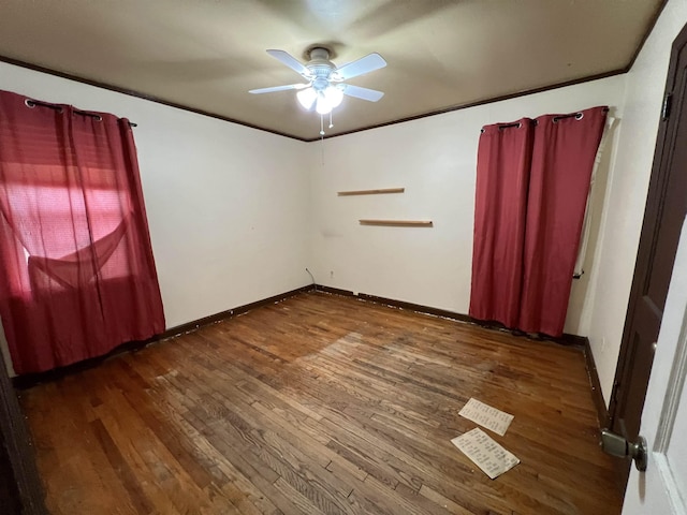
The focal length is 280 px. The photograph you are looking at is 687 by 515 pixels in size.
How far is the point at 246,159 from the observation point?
138 inches

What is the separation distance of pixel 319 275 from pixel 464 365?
2.75 metres

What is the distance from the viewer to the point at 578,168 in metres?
2.38

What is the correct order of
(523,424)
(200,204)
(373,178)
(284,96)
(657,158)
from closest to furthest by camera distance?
(657,158) < (523,424) < (284,96) < (200,204) < (373,178)

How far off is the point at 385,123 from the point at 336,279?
7.70ft

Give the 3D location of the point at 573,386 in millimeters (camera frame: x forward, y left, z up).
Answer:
(2076, -1736, -975)

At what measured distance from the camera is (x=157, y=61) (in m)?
2.03

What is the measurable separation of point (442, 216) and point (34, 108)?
3.68 m

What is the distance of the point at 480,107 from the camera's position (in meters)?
2.84

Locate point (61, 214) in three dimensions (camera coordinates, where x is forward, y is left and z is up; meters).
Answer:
(2.15, 2.20, 0.34)

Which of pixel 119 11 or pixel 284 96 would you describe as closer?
pixel 119 11

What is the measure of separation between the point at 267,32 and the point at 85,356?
2.90 metres

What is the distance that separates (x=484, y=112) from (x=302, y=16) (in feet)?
6.93

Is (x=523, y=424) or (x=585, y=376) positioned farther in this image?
(x=585, y=376)

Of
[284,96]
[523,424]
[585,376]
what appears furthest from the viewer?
[284,96]

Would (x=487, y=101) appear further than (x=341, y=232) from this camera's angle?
No

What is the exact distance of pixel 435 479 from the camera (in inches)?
54.8

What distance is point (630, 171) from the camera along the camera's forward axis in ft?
5.96

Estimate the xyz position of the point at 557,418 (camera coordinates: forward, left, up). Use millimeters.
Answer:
(1765, -1372, -1035)

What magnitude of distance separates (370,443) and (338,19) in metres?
2.47

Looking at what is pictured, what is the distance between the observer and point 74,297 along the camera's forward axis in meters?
2.26

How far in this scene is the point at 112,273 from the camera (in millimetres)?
2453

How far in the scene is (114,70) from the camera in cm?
214
